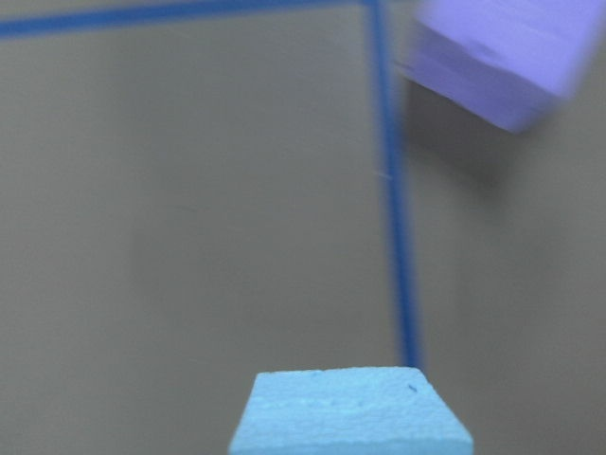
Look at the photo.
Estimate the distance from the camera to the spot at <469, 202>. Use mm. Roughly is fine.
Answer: 247 millimeters.
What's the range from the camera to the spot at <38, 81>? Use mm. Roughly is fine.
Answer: 253 millimeters.
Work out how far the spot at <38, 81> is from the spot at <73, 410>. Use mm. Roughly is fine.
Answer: 194 millimeters.
